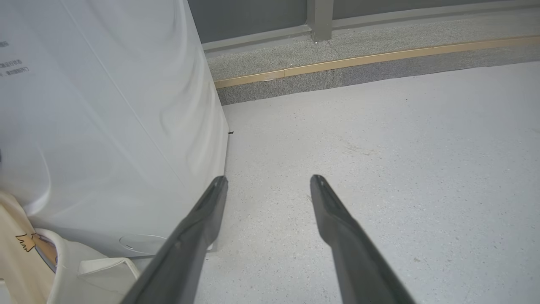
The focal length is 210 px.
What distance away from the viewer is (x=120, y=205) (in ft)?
0.993

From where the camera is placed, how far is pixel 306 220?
0.502 meters

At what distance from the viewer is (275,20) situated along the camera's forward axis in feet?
3.249

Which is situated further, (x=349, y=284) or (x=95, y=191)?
(x=95, y=191)

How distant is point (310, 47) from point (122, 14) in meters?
0.852

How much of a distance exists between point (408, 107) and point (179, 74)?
765mm

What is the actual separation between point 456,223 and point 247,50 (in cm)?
100.5

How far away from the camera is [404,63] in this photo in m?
0.852

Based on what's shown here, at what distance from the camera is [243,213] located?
1.751 feet

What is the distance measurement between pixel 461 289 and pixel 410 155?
0.340 meters

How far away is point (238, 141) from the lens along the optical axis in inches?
29.04

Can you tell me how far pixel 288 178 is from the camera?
59.6cm

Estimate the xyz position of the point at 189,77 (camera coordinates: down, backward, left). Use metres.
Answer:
(-0.159, -0.450, 0.172)

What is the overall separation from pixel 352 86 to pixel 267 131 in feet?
1.466

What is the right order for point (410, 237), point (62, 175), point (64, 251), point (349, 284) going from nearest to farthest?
point (349, 284) → point (62, 175) → point (64, 251) → point (410, 237)

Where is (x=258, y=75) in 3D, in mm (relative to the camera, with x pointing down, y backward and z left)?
(-308, -853, 40)

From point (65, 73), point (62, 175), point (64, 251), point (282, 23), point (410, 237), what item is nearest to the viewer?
point (65, 73)

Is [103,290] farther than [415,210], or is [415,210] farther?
[415,210]

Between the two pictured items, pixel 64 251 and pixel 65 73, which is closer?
pixel 65 73

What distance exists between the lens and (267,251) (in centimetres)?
46.1

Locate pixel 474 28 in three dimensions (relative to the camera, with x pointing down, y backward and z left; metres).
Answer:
(-0.554, -0.881, -0.934)

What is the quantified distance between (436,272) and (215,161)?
54.0cm

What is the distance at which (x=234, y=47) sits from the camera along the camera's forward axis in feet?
3.294
